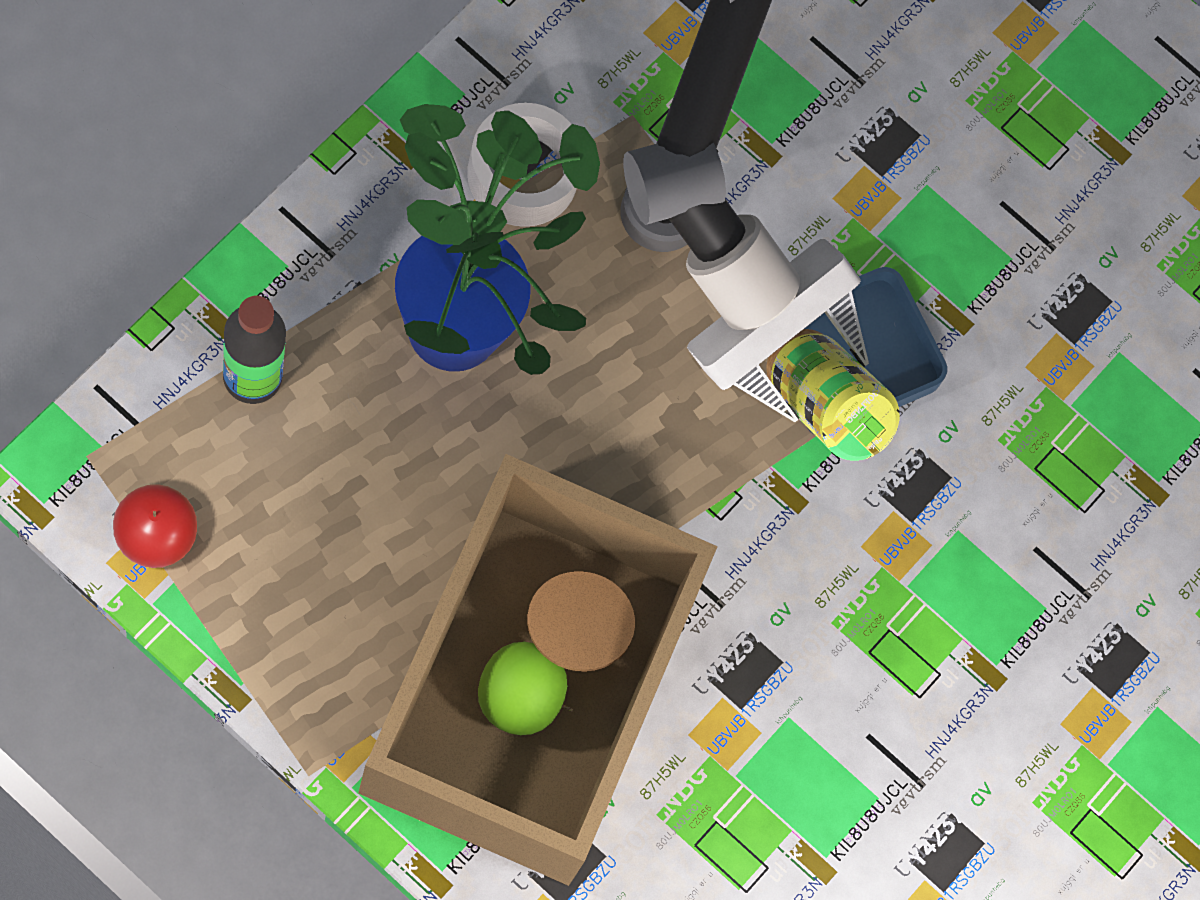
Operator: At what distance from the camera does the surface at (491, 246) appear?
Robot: 274 centimetres
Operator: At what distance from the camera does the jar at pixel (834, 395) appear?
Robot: 259 centimetres
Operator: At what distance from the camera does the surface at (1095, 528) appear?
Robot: 298 centimetres
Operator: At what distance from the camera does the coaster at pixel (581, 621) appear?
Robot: 282 centimetres
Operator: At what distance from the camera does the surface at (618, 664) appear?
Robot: 289 centimetres
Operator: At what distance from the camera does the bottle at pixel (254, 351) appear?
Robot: 280 centimetres
